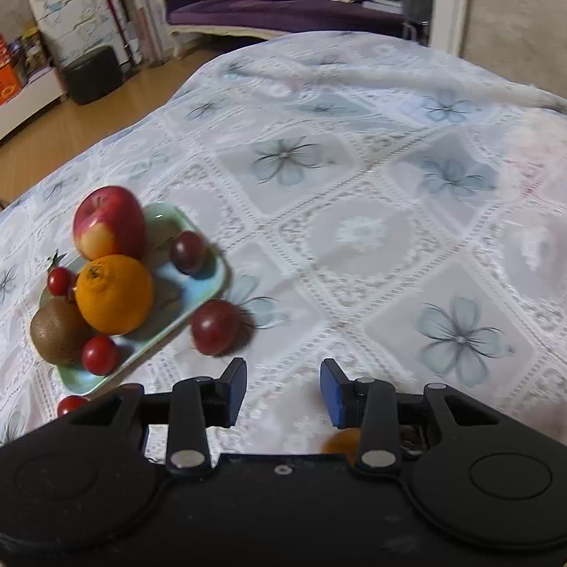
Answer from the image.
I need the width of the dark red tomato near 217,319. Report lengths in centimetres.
Around 3.7 centimetres.
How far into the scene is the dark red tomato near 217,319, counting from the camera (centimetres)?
Around 23.1 centimetres.
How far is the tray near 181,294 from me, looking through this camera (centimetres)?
Around 27.9 centimetres.
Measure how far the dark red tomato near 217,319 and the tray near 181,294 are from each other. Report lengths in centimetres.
Around 6.7 centimetres.
